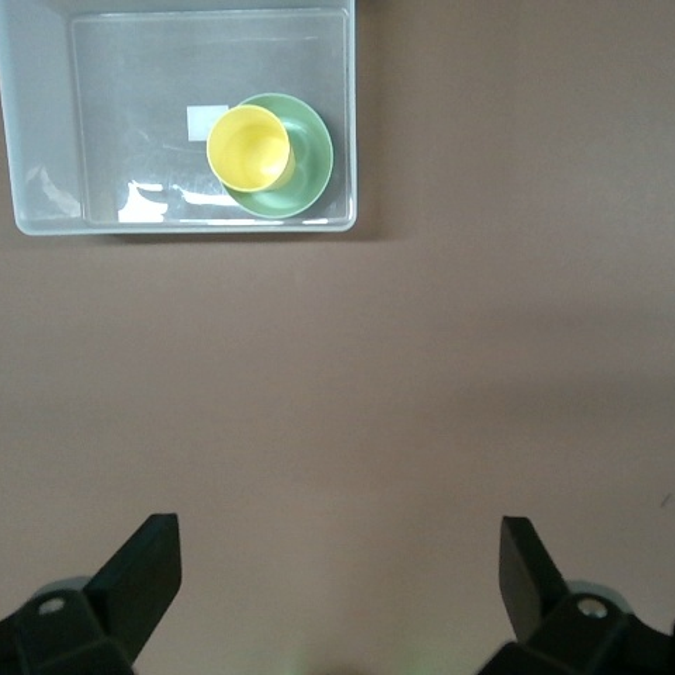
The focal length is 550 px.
how far to strafe and how far to raise or lower to aim at the yellow cup
Use millimeters.
left: 108 mm, up: 216 mm
How far forward, along the gripper's axis, is the yellow cup from the tips of the jaws (millimeters)?
~369 mm
